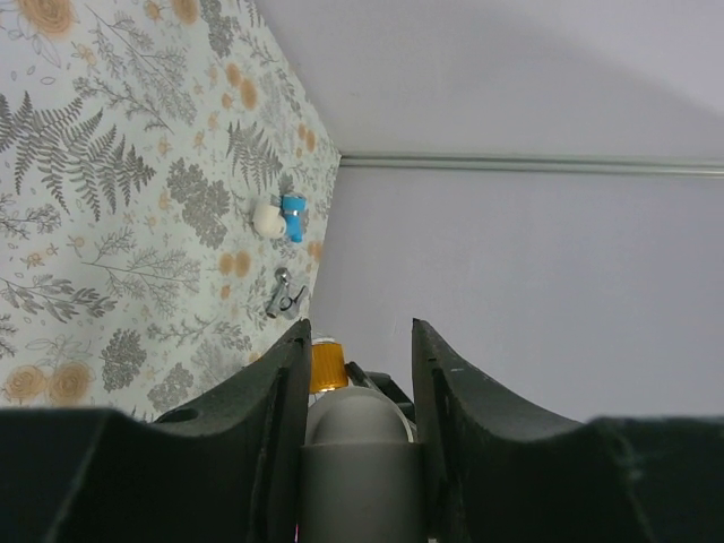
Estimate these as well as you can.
(1) Judging from the image, how far is the point at (x=32, y=96) from the point at (x=239, y=324)?
(A) 21 centimeters
(B) 69 centimeters
(C) 38 centimeters
Solution: (C) 38 centimeters
(2) What's the distance from my viewpoint to the point at (x=190, y=376)?
(A) 19 centimeters
(B) 33 centimeters
(C) 93 centimeters
(D) 55 centimeters
Solution: (D) 55 centimeters
(3) Estimate the camera's range to the point at (x=239, y=324).
(A) 41 centimeters
(B) 65 centimeters
(C) 102 centimeters
(D) 159 centimeters
Solution: (B) 65 centimeters
(4) Need depth of the point at (x=341, y=113) from the camera.
(A) 12 centimeters
(B) 86 centimeters
(C) 44 centimeters
(D) 23 centimeters
Solution: (B) 86 centimeters
(5) depth from camera for the point at (x=496, y=250)
(A) 27 centimeters
(B) 40 centimeters
(C) 60 centimeters
(D) 90 centimeters
Solution: (D) 90 centimeters
(6) I'd like the distance from the camera to the point at (x=98, y=174).
(A) 40 centimeters
(B) 72 centimeters
Solution: (A) 40 centimeters
